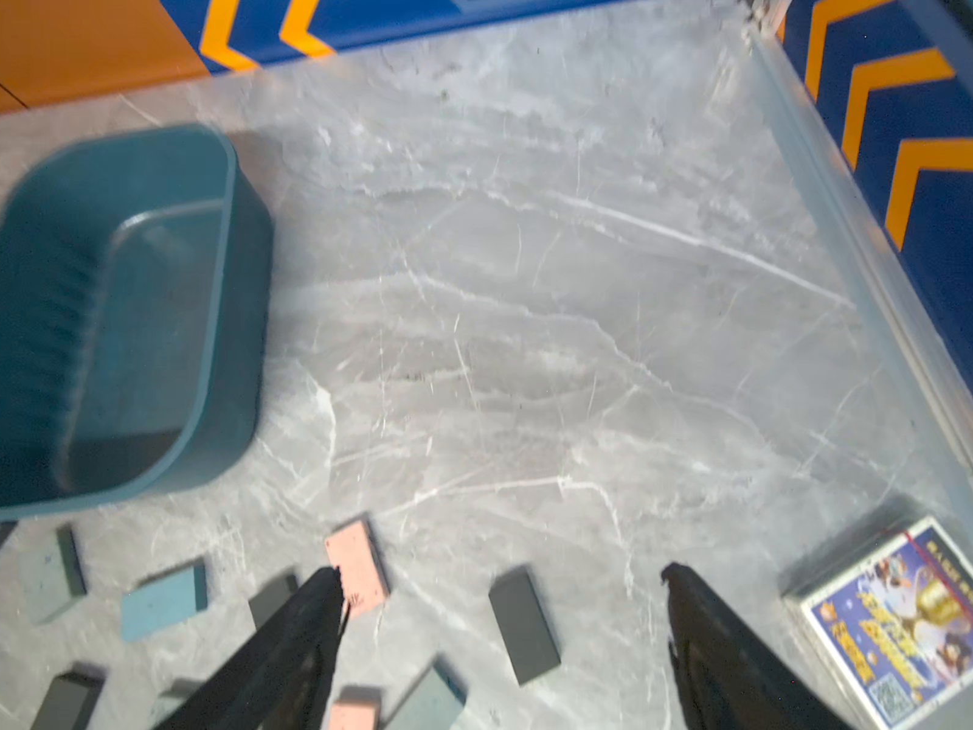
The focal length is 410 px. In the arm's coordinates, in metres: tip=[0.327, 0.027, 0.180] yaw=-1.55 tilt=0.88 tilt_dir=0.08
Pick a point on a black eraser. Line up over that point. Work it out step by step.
Black eraser: pixel (523, 624)
Going straight down, the gripper lands at: (526, 567)
Error right in the picture ≈ -0.003 m
Error up in the picture ≈ -0.027 m
Picture right, in the arm's axes = (cos(yaw), sin(yaw)) = (cos(-1.55), sin(-1.55)) = (0.021, -1.000)
Picture up, in the arm's axes = (-sin(yaw), cos(yaw)) = (1.000, 0.021)
Move = error right * picture right + error up * picture up = -0.003 * (0.021, -1.000) + (-0.027) * (1.000, 0.021) = (-0.027, 0.002) m
New position = tip + move = (0.327, 0.027) + (-0.027, 0.002) = (0.300, 0.029) m
Distance to move = sqrt((-0.027)^2 + 0.002^2) = 0.027 m
Lined up before moving (within 0.02 m)? 0.027 >= 0.02, so no
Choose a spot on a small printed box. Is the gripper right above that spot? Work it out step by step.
Small printed box: pixel (907, 622)
Going straight down, the gripper lands at: (526, 567)
Error right in the picture ≈ 0.192 m
Error up in the picture ≈ -0.022 m
Picture right, in the arm's axes = (cos(yaw), sin(yaw)) = (cos(-1.55), sin(-1.55)) = (0.021, -1.000)
Picture up, in the arm's axes = (-sin(yaw), cos(yaw)) = (1.000, 0.021)
Move = error right * picture right + error up * picture up = 0.192 * (0.021, -1.000) + (-0.022) * (1.000, 0.021) = (-0.018, -0.192) m
New position = tip + move = (0.327, 0.027) + (-0.018, -0.192) = (0.309, -0.165) m
Distance to move = sqrt((-0.018)^2 + (-0.192)^2) = 0.193 m
Lined up (within 0.02 m)? 0.193 >= 0.02, so no
